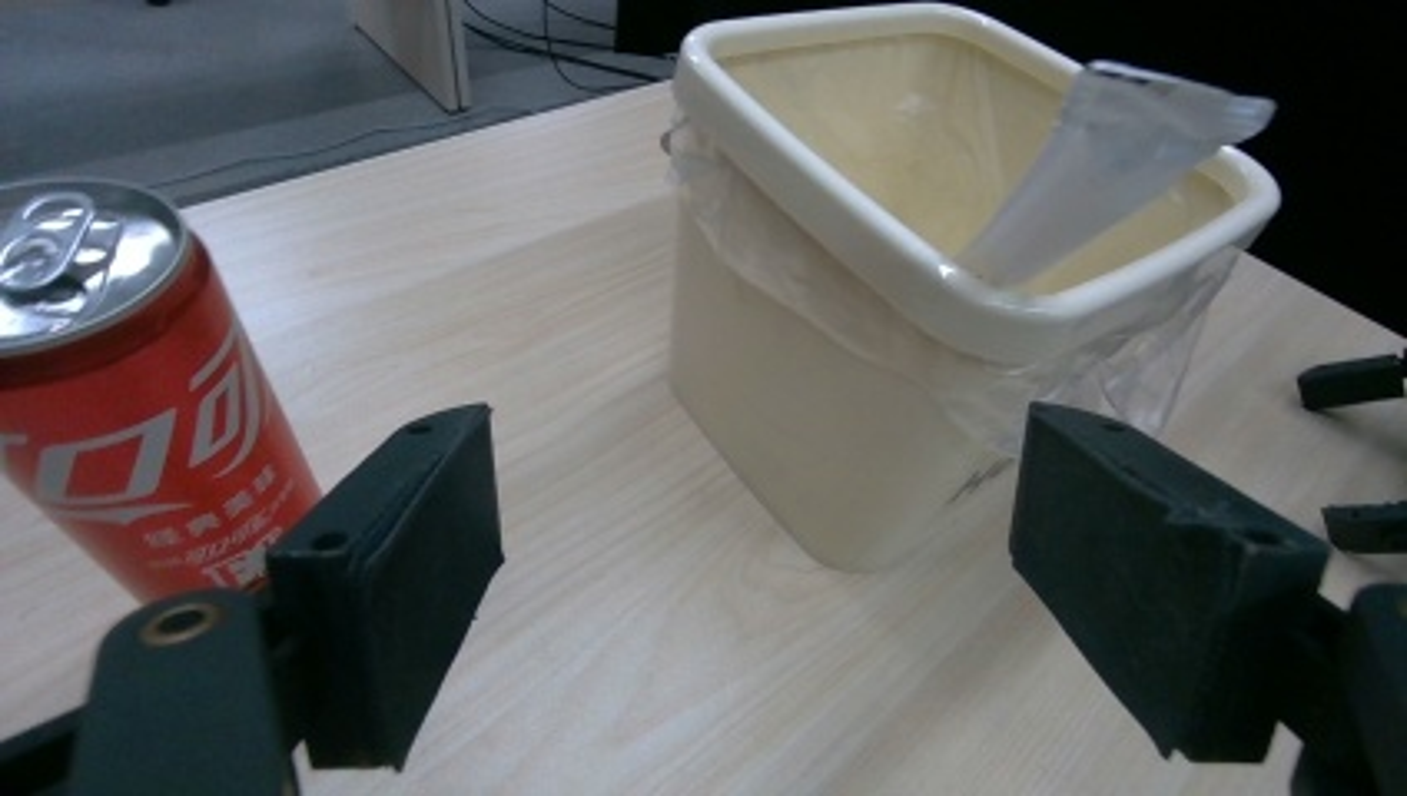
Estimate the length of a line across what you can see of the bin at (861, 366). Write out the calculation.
True size ≈ 18.7 cm
Edges: (671, 167), (1159, 423)
Size in pixels = √((1159 - 671)² + (423 - 167)²) = 551 px
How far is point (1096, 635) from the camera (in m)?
0.082
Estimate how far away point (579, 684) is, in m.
0.245
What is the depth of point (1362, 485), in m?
0.358
